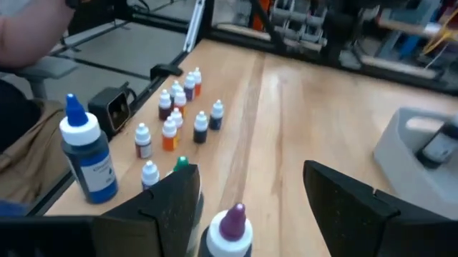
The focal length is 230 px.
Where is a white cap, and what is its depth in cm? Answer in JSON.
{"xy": [201, 124], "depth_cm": 30.9}
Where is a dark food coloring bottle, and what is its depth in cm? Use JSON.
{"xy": [215, 123], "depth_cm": 34.9}
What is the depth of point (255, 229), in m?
0.244
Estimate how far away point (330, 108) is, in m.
0.469
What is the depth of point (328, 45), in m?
0.616
